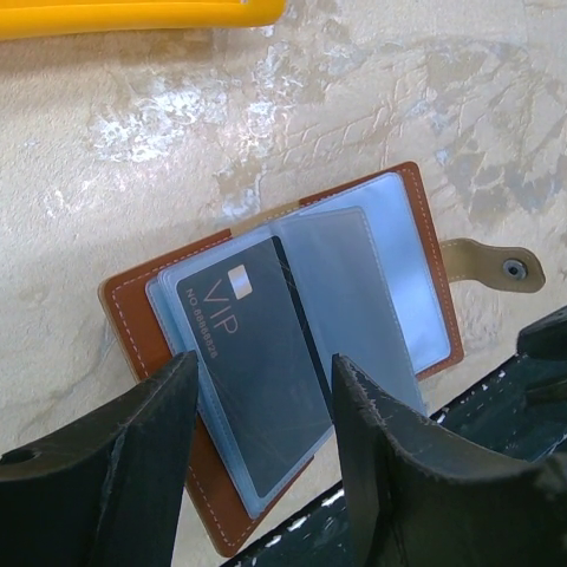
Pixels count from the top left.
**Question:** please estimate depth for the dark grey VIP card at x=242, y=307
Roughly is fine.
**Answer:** 17 centimeters

